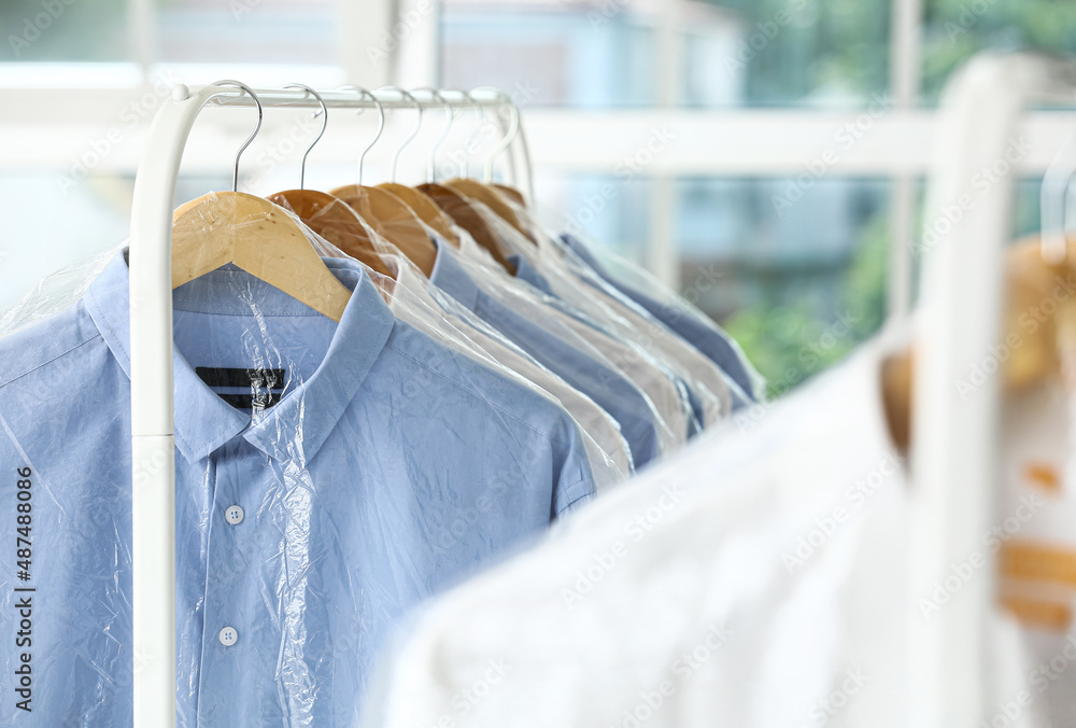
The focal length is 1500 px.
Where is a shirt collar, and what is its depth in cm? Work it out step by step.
Location: (297, 404)
Edge pixels: (110, 348), (364, 376)
Apparent span = sqrt((364 - 110)**2 + (376 - 348)**2) = 256 px
Real span ~ 18.0 cm
Distance from the camera = focal length * real span / apparent span = 1500 * 18.0 / 256 = 105.5 cm
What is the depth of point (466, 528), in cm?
108.8
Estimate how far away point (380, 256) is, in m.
1.216
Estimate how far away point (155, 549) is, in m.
0.951
